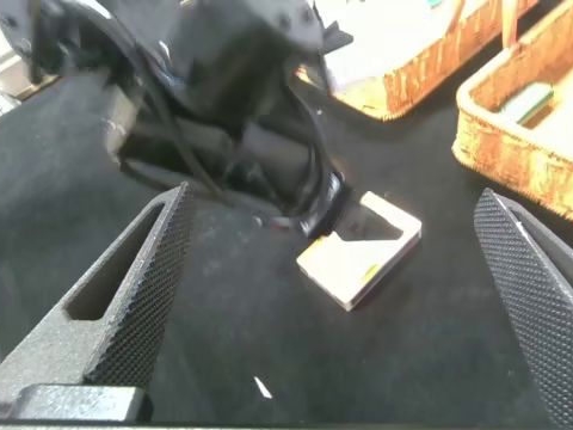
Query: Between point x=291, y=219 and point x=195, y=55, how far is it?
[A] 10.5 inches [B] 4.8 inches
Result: [B] 4.8 inches
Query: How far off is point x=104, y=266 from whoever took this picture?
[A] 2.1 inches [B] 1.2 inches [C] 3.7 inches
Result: [C] 3.7 inches
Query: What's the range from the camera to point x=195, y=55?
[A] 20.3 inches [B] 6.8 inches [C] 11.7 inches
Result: [B] 6.8 inches
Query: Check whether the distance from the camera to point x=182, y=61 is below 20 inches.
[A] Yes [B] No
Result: [A] Yes
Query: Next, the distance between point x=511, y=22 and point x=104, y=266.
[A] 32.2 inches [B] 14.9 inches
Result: [B] 14.9 inches
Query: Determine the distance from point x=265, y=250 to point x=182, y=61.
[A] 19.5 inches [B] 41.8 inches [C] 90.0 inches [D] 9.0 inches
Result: [D] 9.0 inches
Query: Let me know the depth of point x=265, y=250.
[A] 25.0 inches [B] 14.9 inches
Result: [B] 14.9 inches
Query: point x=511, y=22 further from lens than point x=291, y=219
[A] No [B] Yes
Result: [B] Yes
